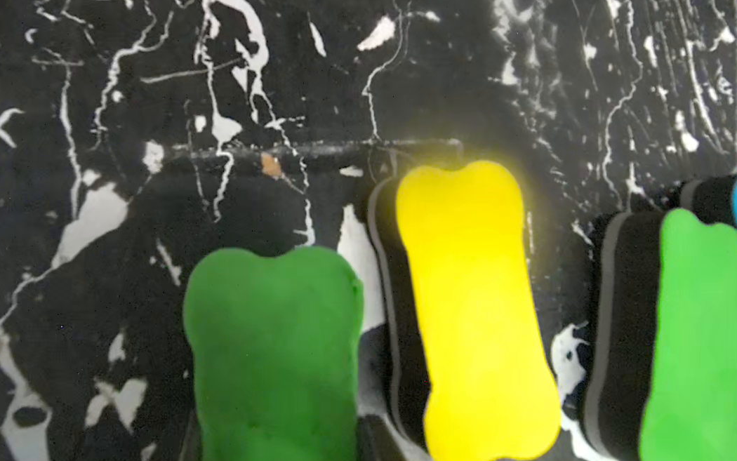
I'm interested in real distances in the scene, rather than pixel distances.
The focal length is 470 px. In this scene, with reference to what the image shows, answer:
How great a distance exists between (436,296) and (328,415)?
0.04 m

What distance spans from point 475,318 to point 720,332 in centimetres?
7.8

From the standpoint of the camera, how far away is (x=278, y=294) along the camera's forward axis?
0.334 feet

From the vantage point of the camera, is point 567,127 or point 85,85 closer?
point 85,85

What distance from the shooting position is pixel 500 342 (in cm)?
13.2

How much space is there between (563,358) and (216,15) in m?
0.14

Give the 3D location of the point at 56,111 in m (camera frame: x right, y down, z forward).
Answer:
(-0.081, -0.029, 0.108)

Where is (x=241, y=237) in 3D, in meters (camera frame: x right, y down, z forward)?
(-0.035, 0.002, 0.126)

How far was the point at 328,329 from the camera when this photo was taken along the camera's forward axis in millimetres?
104

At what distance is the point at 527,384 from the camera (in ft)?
0.44

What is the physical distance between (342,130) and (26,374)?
102mm

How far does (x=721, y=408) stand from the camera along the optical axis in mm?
157

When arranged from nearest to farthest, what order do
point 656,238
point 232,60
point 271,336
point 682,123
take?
point 271,336 → point 232,60 → point 656,238 → point 682,123

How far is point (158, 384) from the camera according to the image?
0.380ft

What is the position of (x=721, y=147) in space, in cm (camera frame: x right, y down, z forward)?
(12.6, -3.0, 19.7)

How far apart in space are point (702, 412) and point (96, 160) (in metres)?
0.18

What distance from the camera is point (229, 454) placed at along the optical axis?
95mm

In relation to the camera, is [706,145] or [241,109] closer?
[241,109]

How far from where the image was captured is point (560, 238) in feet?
0.55

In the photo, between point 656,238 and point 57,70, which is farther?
point 656,238

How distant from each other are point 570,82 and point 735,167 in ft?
0.24

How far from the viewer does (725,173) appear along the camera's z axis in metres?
0.20

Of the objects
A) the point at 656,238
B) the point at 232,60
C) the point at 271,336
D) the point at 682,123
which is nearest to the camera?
the point at 271,336
